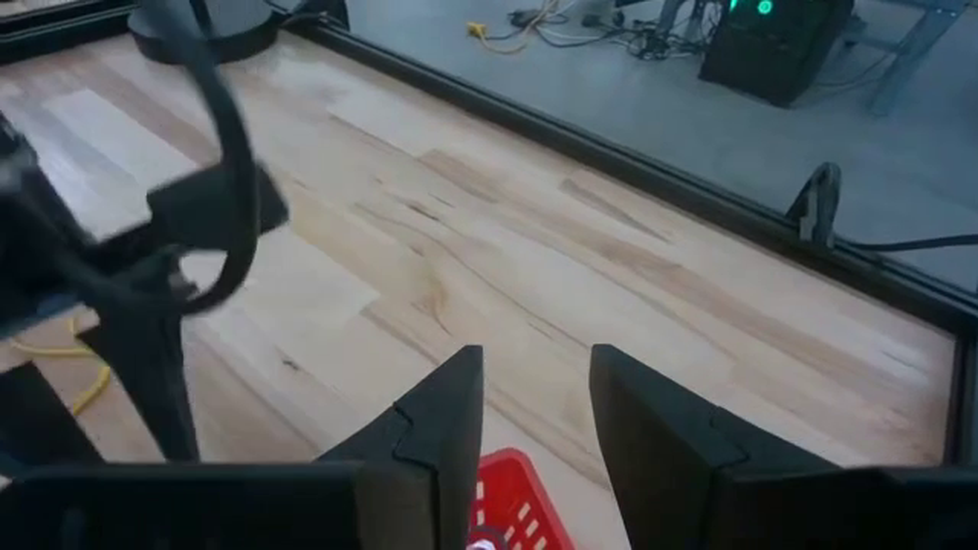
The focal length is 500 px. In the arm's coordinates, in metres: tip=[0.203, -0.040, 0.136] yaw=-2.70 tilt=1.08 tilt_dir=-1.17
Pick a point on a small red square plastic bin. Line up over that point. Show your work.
Small red square plastic bin: pixel (514, 521)
Where the gripper would land: (488, 538)
Error right in the image ≈ 0.011 m
Error up in the image ≈ 0.005 m
Image right, in the arm's axes = (cos(yaw), sin(yaw)) = (cos(-2.70), sin(-2.70)) = (-0.904, -0.427)
Image up, in the arm's axes = (-sin(yaw), cos(yaw)) = (0.427, -0.904)
Move = error right × image right + error up × image up = 0.011 × (-0.904, -0.427) + 0.005 × (0.427, -0.904) = (-0.008, -0.009) m
Target = tip + move = (0.203, -0.040) + (-0.008, -0.009) = (0.195, -0.049) m
Length of the move = √((-0.008)² + (-0.009)²) = 0.012 m
Lined up before the move (within 0.02 m)? 0.012 < 0.02, so yes
